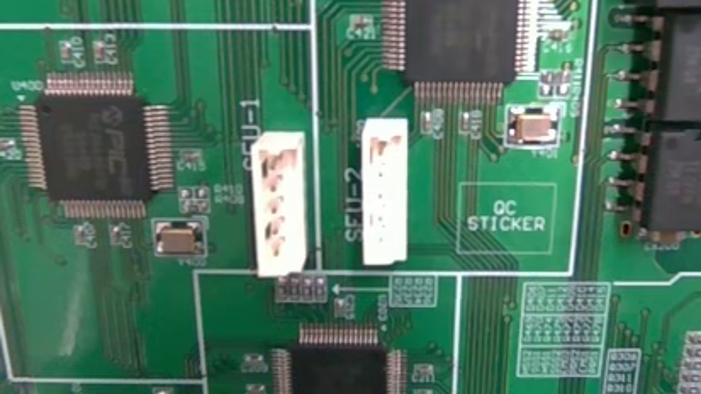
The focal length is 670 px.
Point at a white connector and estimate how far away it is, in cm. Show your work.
Location: (382, 146)
Edges: (385, 119), (385, 264)
Size in the image = 264 − 119 = 145 px
Real size ≈ 1.3 cm
Depth = focal length × real size ÷ size in the image = 670 × 1.3 ÷ 145 = 6.0 cm
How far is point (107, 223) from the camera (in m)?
0.064
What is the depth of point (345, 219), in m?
0.064
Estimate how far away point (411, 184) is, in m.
0.063
